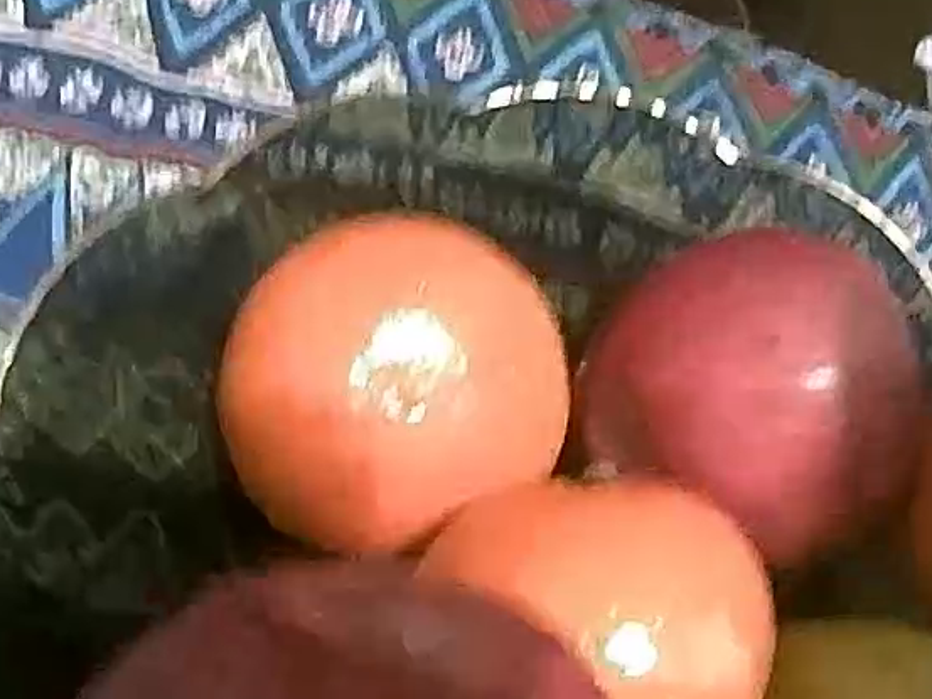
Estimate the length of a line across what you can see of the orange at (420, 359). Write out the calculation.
Real size ~ 6.6 cm
Edges: (232, 458), (544, 295)
Apparent size = sqrt((544 - 232)**2 + (458 - 295)**2) = 352 px
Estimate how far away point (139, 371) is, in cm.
20.0
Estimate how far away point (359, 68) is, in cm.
25.3
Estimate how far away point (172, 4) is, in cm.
25.1
